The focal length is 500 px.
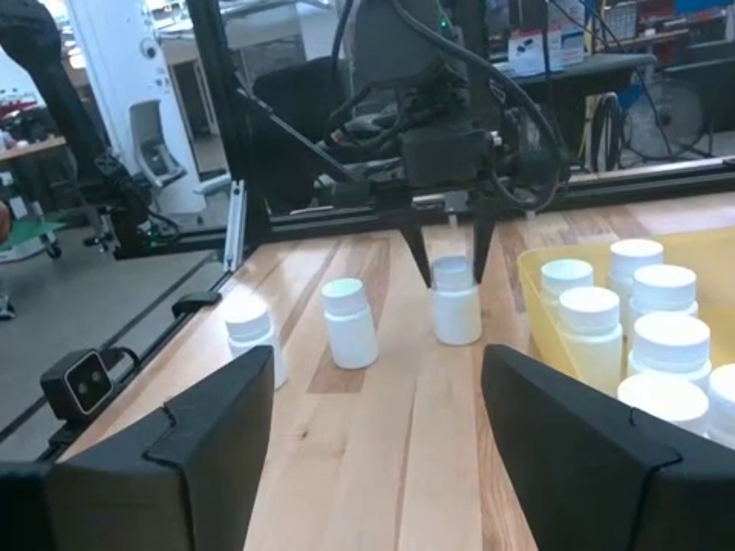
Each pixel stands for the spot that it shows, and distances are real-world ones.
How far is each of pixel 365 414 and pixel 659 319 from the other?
0.200 meters

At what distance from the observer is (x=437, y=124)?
14.01 inches

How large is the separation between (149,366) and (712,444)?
0.504 metres

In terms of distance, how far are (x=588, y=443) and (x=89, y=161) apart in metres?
0.836

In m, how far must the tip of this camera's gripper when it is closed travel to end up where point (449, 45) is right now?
0.259

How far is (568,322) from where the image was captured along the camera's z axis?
1.076 ft

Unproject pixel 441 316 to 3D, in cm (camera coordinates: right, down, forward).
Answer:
(6.3, 3.5, 43.2)

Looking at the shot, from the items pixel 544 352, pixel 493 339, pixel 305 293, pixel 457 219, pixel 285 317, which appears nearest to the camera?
pixel 544 352

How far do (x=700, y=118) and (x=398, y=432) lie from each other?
400.6 cm

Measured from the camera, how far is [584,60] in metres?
1.288

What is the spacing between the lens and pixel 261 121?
735mm

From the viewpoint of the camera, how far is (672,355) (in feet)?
0.898

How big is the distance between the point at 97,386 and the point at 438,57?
1.246 ft

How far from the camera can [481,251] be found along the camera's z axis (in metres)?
0.415

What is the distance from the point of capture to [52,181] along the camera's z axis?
3434 millimetres

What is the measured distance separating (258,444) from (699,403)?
0.219 meters

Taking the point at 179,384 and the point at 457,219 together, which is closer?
the point at 179,384

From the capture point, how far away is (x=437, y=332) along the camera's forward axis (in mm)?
450

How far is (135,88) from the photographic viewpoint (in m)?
3.623

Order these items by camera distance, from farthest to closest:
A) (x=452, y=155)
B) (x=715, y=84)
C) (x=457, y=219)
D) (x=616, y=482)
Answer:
(x=715, y=84) > (x=457, y=219) > (x=452, y=155) > (x=616, y=482)

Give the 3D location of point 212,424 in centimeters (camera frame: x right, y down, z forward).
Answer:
(-2.2, 2.1, 6.7)

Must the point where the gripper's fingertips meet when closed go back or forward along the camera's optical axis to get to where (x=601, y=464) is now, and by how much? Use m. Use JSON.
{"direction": "back", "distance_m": 0.041}

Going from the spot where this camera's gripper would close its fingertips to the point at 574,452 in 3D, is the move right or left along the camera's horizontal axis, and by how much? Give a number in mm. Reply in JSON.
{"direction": "right", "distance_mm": 27}

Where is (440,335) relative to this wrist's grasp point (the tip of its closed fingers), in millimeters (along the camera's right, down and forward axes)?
(60, 34, 336)

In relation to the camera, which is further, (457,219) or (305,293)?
(457,219)

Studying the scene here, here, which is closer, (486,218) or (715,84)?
(486,218)

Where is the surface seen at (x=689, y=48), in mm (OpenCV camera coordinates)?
(2288, -1620, 3691)
